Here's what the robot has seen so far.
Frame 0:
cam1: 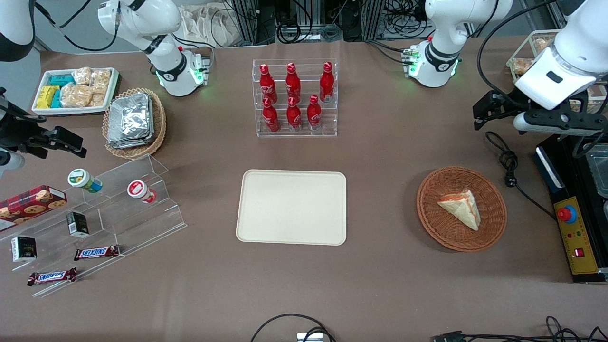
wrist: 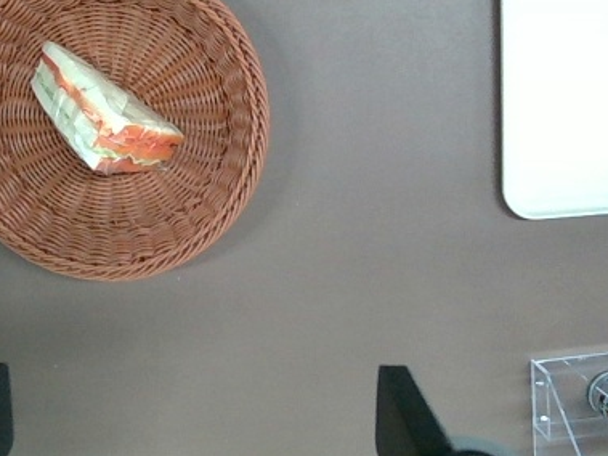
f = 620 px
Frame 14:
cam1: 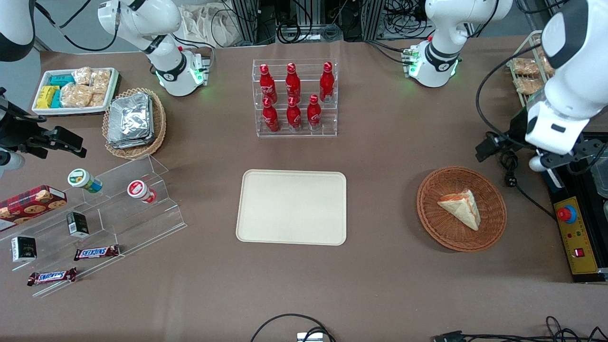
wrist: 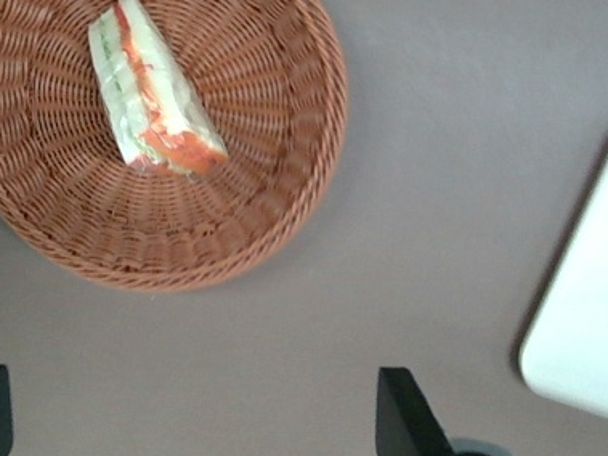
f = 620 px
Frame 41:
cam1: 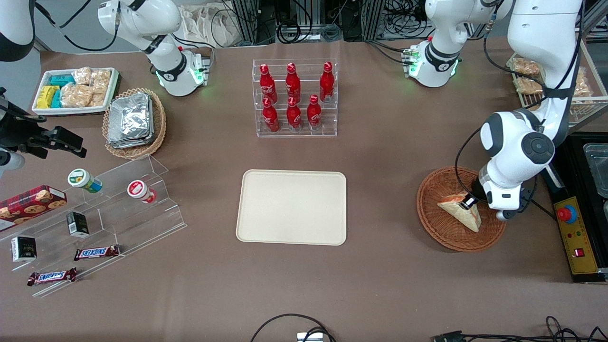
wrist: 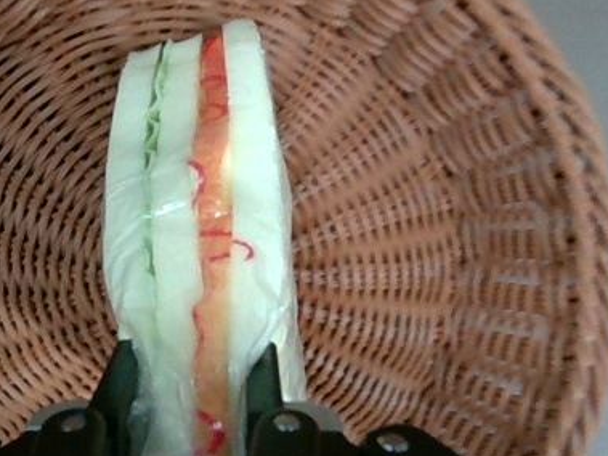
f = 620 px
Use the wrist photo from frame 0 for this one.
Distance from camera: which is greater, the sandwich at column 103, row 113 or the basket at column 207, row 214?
basket
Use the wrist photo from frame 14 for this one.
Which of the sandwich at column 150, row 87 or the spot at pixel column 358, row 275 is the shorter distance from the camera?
sandwich at column 150, row 87
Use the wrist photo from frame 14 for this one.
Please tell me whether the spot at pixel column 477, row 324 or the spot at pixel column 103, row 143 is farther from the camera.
spot at pixel column 477, row 324
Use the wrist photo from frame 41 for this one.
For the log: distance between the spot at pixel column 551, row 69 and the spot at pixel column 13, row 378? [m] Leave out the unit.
0.223
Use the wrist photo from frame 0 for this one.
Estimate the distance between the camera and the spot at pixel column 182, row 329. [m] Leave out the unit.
0.640
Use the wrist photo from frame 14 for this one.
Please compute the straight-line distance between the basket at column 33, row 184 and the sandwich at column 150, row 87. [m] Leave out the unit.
0.152
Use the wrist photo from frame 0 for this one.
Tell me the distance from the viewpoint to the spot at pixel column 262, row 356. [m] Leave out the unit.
0.656
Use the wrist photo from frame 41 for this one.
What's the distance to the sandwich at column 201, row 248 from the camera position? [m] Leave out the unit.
0.151
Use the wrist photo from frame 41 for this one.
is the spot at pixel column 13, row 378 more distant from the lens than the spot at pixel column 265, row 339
yes
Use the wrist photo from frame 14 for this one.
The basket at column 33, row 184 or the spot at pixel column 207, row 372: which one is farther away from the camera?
spot at pixel column 207, row 372
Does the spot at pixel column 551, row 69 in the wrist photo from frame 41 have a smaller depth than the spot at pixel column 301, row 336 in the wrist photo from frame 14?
yes
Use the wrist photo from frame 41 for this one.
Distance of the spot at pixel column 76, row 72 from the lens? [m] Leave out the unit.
0.221
